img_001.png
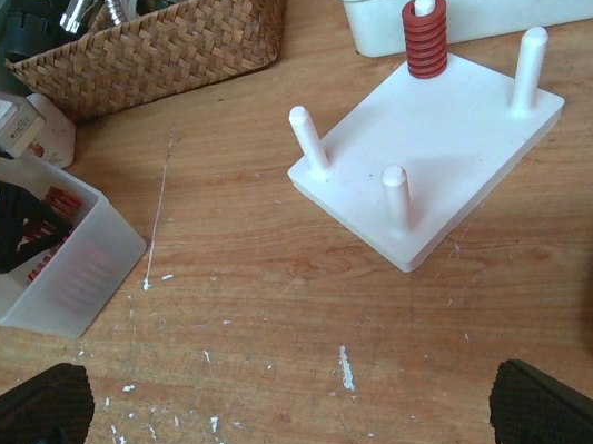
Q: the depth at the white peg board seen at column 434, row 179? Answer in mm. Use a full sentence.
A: The camera sees the white peg board seen at column 434, row 179 at a depth of 292 mm.
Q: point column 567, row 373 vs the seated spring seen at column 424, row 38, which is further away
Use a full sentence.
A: For point column 567, row 373 versus the seated spring seen at column 424, row 38, the deeper object is the seated spring seen at column 424, row 38.
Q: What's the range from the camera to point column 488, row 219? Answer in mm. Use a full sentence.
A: Relative to the camera, point column 488, row 219 sits at a depth of 282 mm.
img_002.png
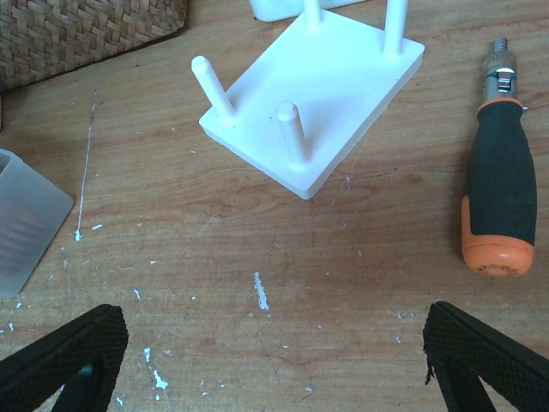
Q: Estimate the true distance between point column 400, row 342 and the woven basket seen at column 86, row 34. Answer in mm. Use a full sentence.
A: Point column 400, row 342 and the woven basket seen at column 86, row 34 are 393 mm apart.
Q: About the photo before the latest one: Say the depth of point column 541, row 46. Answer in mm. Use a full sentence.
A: Relative to the camera, point column 541, row 46 sits at a depth of 251 mm.
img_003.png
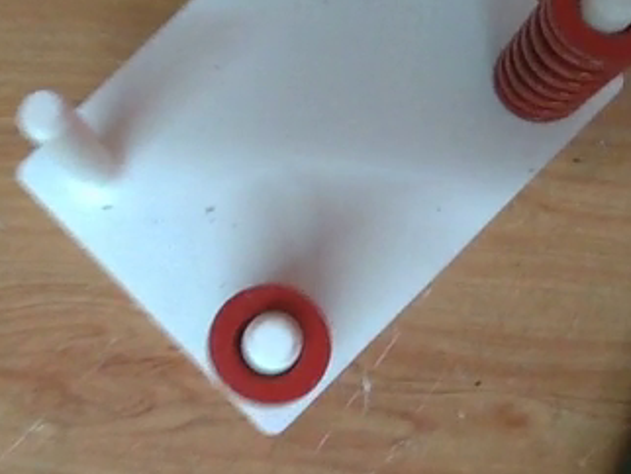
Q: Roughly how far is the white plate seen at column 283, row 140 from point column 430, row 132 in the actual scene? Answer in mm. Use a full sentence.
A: Taking depth into account, the white plate seen at column 283, row 140 and point column 430, row 132 are 46 mm apart.
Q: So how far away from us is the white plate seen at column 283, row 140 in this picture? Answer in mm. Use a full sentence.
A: The white plate seen at column 283, row 140 has a depth from the camera of 246 mm.
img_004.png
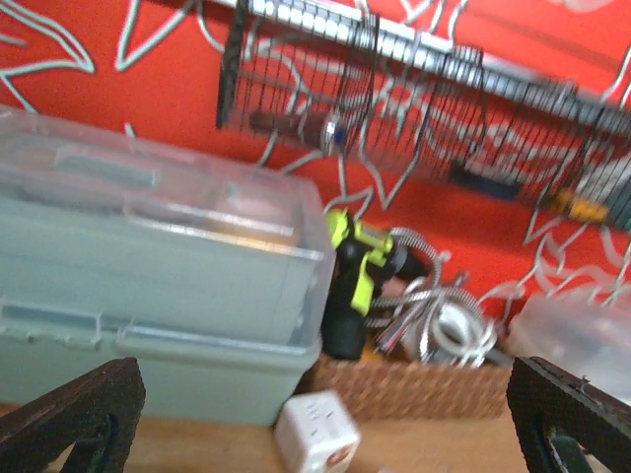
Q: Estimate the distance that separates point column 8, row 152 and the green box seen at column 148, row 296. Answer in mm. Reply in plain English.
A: Straight-line distance, point column 8, row 152 to the green box seen at column 148, row 296: 161 mm.
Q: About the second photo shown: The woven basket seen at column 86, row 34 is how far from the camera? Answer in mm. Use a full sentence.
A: The distance from the camera to the woven basket seen at column 86, row 34 comes out to 335 mm.
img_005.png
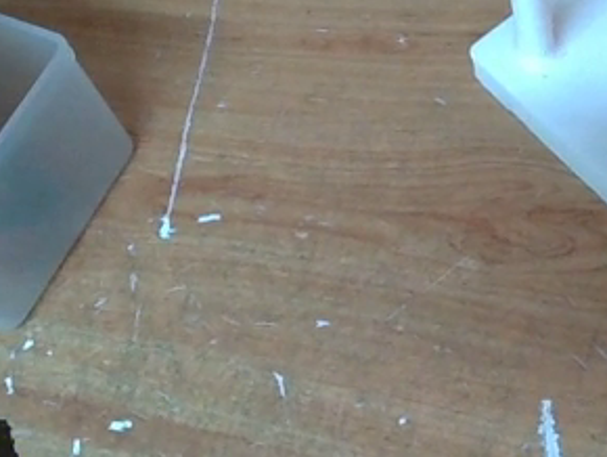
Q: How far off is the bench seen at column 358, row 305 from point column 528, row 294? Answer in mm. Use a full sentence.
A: Measured point to point, point column 528, row 294 and the bench seen at column 358, row 305 are 62 mm apart.
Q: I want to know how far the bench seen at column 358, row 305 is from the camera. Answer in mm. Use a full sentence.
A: From the lens, the bench seen at column 358, row 305 is about 301 mm away.
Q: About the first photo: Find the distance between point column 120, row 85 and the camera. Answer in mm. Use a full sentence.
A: In camera coordinates, point column 120, row 85 has a depth of 423 mm.
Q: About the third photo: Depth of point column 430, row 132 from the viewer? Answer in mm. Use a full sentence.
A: Point column 430, row 132 appears at a camera distance of 249 mm.
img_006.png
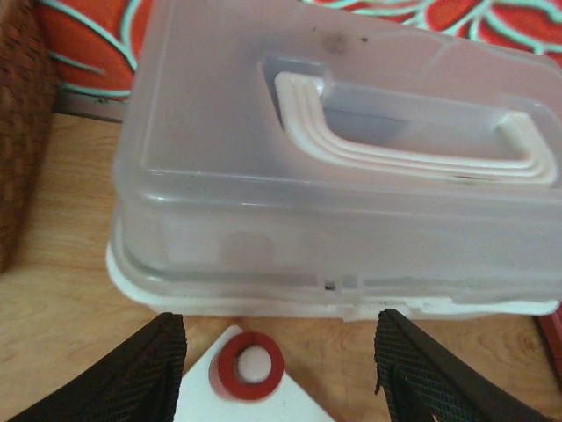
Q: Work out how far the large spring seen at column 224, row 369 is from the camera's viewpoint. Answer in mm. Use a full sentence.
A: The distance from the camera to the large spring seen at column 224, row 369 is 147 mm.
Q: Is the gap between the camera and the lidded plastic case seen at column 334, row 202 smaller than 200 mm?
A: Yes
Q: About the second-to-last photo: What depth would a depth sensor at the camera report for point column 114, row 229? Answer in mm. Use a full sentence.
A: Point column 114, row 229 lies at roughly 350 mm from the camera.
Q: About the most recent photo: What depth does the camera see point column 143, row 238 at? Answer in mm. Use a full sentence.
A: The z-distance from the camera to point column 143, row 238 is 124 mm.
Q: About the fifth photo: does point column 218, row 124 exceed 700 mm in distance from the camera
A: No
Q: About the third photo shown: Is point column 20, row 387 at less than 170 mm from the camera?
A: No
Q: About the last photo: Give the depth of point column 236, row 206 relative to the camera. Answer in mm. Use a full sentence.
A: The range from the camera to point column 236, row 206 is 111 mm.
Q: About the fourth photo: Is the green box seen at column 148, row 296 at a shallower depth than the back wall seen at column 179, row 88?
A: Yes
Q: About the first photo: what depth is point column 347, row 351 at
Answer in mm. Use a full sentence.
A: From the lens, point column 347, row 351 is about 267 mm away.
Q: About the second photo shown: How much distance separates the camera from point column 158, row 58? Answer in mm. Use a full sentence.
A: Relative to the camera, point column 158, row 58 sits at a depth of 357 mm.
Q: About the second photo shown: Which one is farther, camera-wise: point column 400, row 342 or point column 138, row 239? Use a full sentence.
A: Seen from the camera, of point column 400, row 342 and point column 138, row 239 the further one is point column 138, row 239.
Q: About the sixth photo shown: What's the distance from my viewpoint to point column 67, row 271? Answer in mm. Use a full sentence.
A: From where the picture was taken, point column 67, row 271 is about 209 mm away.
